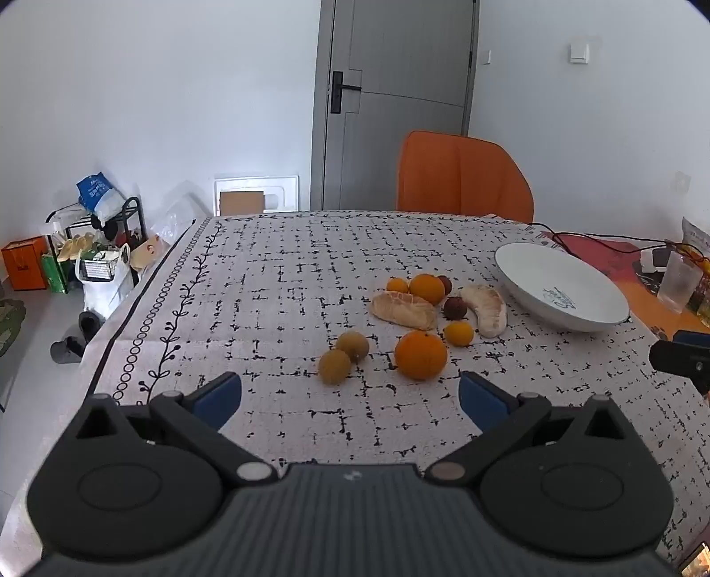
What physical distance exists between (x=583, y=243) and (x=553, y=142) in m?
0.69

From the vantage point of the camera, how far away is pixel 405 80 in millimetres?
1491

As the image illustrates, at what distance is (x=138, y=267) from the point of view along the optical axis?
144.6 centimetres

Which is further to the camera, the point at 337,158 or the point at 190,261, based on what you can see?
the point at 337,158

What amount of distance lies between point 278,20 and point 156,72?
2.279 ft

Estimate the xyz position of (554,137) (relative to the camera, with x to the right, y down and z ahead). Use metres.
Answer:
(0.820, -0.644, 1.038)

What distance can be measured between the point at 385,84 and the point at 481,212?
1061 millimetres

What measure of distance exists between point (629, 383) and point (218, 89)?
6.189 ft

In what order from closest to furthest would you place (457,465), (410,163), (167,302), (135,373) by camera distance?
(457,465) → (135,373) → (167,302) → (410,163)

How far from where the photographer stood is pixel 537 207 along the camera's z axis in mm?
1220

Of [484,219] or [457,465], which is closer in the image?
[457,465]

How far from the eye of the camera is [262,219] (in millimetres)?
559

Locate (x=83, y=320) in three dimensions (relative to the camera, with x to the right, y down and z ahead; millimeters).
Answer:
(-1344, 122, 1247)

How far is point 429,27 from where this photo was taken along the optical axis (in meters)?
1.33

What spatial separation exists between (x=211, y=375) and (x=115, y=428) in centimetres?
19.8

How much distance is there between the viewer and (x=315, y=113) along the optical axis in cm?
152.2

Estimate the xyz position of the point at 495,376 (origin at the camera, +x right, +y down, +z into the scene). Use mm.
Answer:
(130, 72, 272)

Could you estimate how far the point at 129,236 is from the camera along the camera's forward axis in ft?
4.95

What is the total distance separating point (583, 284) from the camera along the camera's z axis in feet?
1.34

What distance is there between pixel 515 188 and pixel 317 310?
849 mm

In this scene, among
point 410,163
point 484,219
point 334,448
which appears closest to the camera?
point 334,448

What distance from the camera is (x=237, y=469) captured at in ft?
0.19

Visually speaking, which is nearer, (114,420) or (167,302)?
(114,420)
